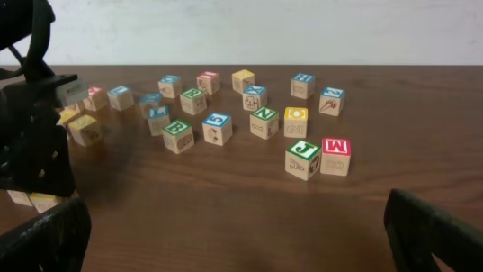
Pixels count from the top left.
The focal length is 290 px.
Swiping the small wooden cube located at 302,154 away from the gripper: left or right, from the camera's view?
right
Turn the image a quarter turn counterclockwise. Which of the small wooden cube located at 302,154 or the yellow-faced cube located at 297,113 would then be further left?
the yellow-faced cube
